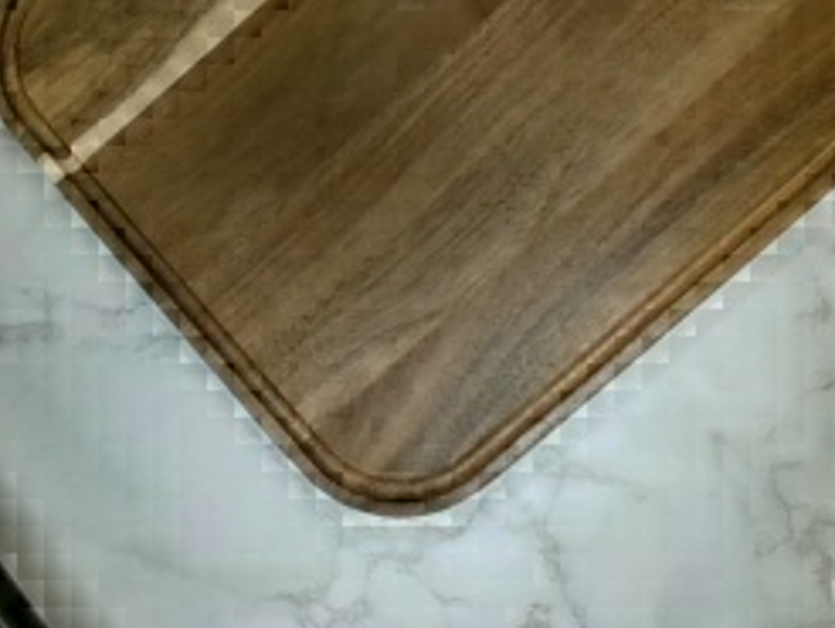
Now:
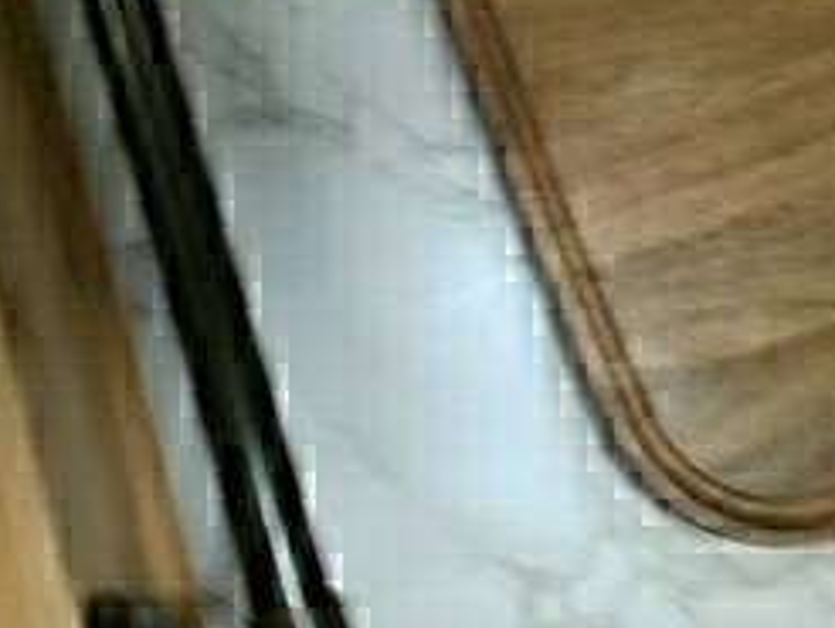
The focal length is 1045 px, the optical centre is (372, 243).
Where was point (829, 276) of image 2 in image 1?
[418, 297]
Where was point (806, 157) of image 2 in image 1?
[371, 217]
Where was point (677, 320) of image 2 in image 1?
[325, 374]
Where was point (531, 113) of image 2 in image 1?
[170, 265]
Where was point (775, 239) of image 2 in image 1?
[371, 286]
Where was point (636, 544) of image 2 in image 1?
[364, 541]
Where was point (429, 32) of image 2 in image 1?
[78, 231]
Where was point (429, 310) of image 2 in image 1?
[158, 434]
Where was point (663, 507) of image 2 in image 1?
[368, 510]
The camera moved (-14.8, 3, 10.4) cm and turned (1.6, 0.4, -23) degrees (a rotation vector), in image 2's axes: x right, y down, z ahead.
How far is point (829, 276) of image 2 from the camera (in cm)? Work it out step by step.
Match in image 1: (418, 297)
Lens distortion: small
Without the rotation = (418, 297) rotated by (-1.6, -0.4, 23) degrees = (380, 338)
Disparity in x = 380 − 829 = -449 px
Pixels from centre = 380 − 372 = 8 px
Depth = (focal length × move right − pixels from centre × move ahead) / disparity = (1045 × (-14.8) − 8 × 10.4) / (-449) = (-15466 − 83.2) / (-449) = -15549.2 / (-449) = 34.6 cm
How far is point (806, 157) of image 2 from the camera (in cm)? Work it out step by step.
Match in image 1: (371, 217)
Lens distortion: small
Without the rotation = (371, 217) rotated by (-1.6, -0.4, 23) degrees = (368, 246)
Disparity in x = 368 − 806 = -438 px
Pixels from centre = 368 − 372 = -4 px
Depth = (focal length × move right − pixels from centre × move ahead) / disparity = (1045 × (-14.8) − (-4) × 10.4) / (-438) = (-15466 − (-41.6)) / (-438) = -15424.4 / (-438) = 35.2 cm
